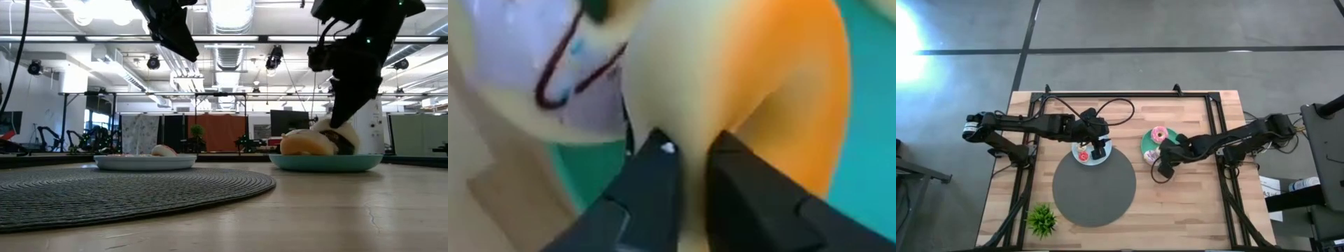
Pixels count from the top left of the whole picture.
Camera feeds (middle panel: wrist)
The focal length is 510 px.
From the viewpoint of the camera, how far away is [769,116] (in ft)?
0.412

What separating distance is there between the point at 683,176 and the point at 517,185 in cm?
9.5

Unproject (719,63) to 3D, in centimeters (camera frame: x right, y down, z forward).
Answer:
(0.9, -1.2, 9.6)

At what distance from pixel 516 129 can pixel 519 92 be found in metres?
0.062

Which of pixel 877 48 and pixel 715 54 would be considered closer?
pixel 715 54

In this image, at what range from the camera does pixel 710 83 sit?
0.096m

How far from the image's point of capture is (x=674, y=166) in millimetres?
87

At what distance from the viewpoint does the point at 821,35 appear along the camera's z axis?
0.123 meters

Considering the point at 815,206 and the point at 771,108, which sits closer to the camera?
the point at 815,206

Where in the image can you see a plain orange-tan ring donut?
(755, 89)

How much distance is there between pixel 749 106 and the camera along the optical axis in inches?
4.21

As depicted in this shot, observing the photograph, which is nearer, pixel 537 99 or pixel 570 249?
pixel 570 249

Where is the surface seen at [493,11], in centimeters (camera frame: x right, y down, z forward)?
(-3.9, -2.5, 10.8)

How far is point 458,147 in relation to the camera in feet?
0.564

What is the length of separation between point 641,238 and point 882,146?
5.46 inches

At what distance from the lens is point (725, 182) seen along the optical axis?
0.282 feet

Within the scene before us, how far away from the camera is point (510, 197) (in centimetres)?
17.4

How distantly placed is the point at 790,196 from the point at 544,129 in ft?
0.219
